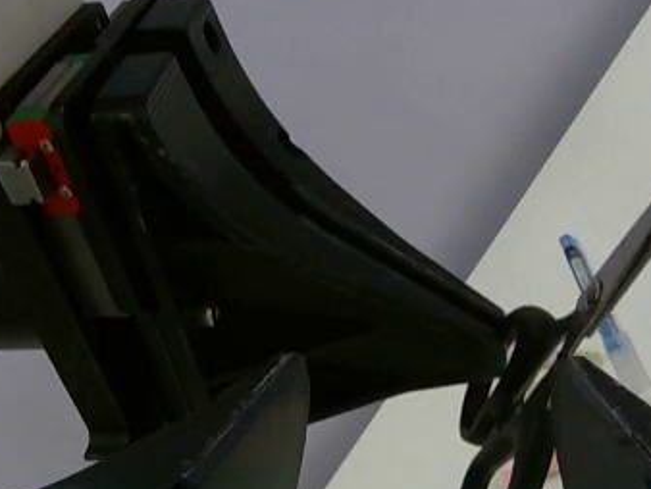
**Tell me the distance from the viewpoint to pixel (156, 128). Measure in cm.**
15 centimeters

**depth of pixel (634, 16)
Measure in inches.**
24 inches

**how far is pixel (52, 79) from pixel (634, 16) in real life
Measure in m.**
0.57 meters

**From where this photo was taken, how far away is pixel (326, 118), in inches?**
23 inches

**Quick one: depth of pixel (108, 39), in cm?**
16 centimeters

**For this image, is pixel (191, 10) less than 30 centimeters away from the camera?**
Yes

